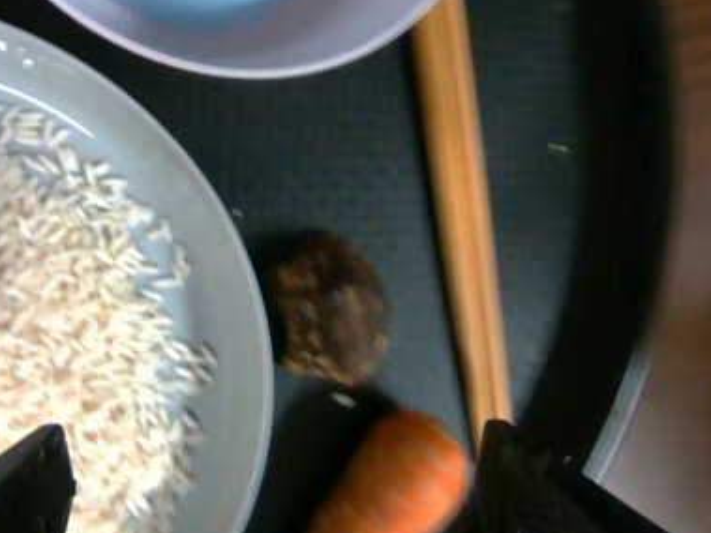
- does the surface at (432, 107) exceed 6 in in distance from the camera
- yes
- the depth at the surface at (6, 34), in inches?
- It's roughly 4.9 in from the lens.
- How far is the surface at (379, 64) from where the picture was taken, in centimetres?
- Around 18.5 cm.
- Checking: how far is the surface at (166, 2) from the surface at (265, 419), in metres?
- I get 0.109 m.
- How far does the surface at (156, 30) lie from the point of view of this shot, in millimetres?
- Around 127 mm.
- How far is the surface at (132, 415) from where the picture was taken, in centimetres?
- 16.1 cm or so.
